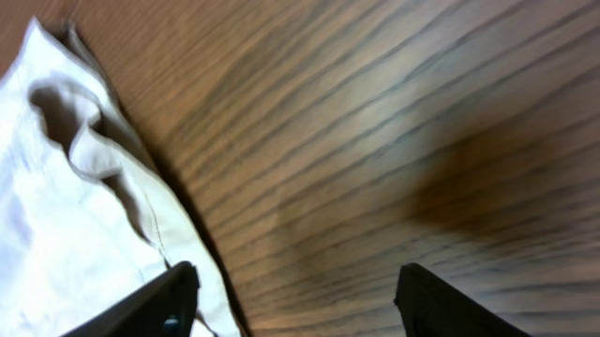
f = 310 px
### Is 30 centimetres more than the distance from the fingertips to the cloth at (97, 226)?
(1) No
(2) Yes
(2) Yes

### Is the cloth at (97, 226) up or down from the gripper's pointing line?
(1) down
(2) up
(1) down

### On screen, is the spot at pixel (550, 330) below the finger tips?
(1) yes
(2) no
(1) yes

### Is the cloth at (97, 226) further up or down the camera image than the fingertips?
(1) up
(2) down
(1) up

